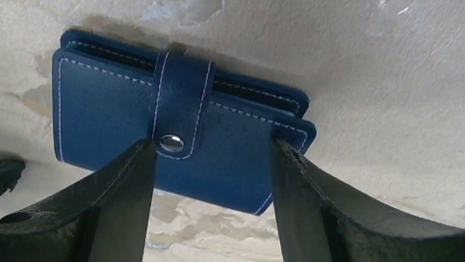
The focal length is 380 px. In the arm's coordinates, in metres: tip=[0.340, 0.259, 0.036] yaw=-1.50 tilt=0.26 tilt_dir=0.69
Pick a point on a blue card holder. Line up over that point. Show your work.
Blue card holder: at (212, 119)
Where the gripper would land: (212, 139)
Gap right in the image: about 0.000 m
Gap up in the image: about 0.011 m
Image right, in the arm's axes = (cos(yaw), sin(yaw)) = (cos(-1.50), sin(-1.50)) = (0.071, -0.997)
Image up, in the arm's axes = (-sin(yaw), cos(yaw)) = (0.997, 0.071)
Move = gap right * image right + gap up * image up = 0.000 * (0.071, -0.997) + 0.011 * (0.997, 0.071) = (0.011, 0.001) m
Target = tip + move = (0.340, 0.259) + (0.011, 0.001) = (0.351, 0.260) m
Distance to move = sqrt(0.011^2 + 0.001^2) = 0.011 m
Lined up before moving (within 0.02 m)? 0.011 < 0.02, so yes
